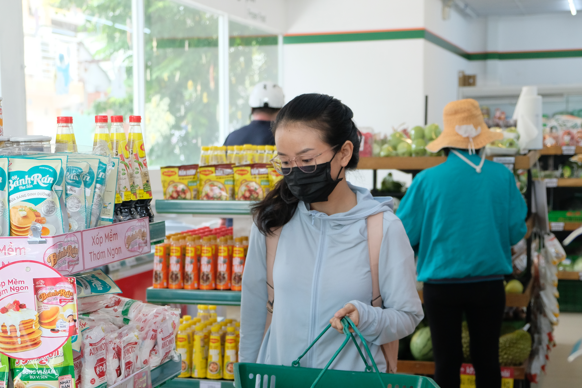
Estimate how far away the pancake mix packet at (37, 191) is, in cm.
220.2
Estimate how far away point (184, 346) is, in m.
4.037
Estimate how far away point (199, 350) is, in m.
4.069
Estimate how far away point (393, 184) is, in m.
6.231
